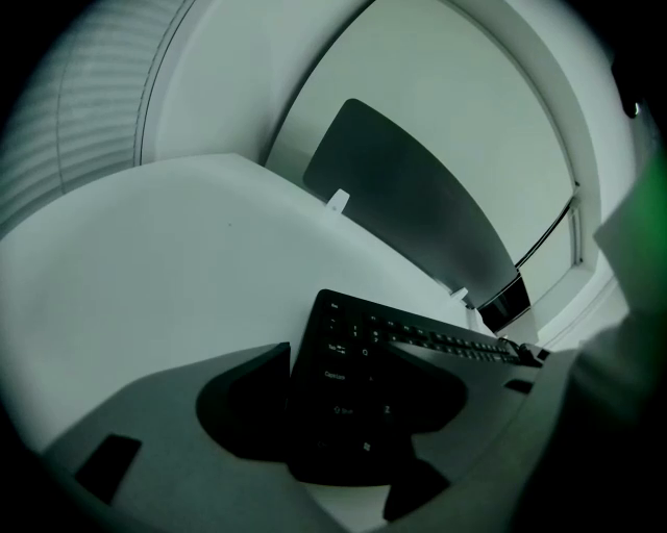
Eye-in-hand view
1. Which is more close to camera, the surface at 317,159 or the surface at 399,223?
the surface at 317,159
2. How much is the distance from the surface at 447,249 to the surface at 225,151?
about 69.2 cm
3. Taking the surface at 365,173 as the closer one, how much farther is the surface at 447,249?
about 7.1 cm
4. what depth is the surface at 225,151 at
about 32.6 cm
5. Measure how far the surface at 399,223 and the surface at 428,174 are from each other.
about 14.1 cm
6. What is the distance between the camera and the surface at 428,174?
about 30.5 cm
